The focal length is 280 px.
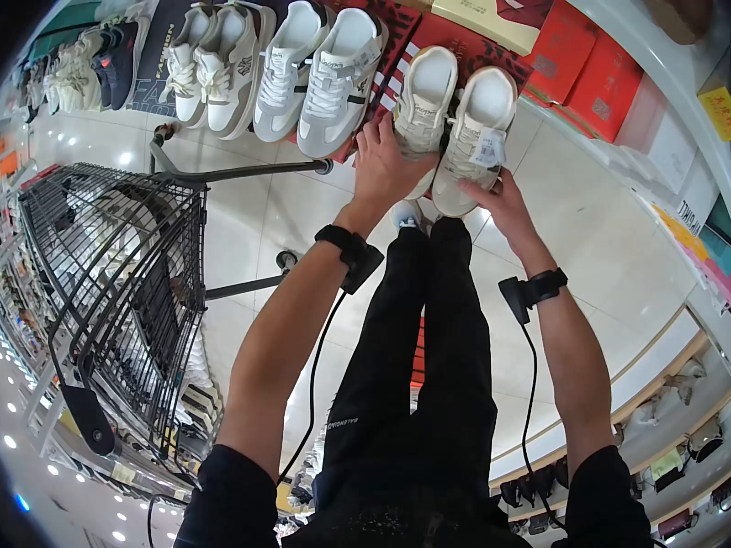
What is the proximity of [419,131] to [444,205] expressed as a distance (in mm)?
134

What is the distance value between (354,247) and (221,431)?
250mm

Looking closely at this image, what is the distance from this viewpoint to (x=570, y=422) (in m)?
0.247

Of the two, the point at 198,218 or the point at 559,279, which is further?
the point at 198,218

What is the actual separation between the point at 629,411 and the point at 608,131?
8.802 ft

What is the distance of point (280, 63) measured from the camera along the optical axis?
0.990 ft

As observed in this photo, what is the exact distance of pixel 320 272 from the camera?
301 mm

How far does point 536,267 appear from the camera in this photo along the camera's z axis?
0.328 m

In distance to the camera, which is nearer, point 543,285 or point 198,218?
point 543,285

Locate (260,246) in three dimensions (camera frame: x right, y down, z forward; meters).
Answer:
(-0.470, -0.122, 1.200)

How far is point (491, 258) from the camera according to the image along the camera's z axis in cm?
101.8

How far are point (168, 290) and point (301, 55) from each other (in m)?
0.527

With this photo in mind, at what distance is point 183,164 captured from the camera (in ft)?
3.365

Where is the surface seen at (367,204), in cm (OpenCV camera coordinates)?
(0.2, -8.1, 32.2)

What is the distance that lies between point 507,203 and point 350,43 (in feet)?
1.042

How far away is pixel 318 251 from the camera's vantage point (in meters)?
0.308

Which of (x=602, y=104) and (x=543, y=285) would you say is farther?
(x=602, y=104)

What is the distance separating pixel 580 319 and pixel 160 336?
2.483 feet

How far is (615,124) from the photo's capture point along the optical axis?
0.414 m

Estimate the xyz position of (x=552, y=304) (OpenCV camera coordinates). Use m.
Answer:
(0.247, 0.042, 0.312)

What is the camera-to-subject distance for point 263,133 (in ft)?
1.344
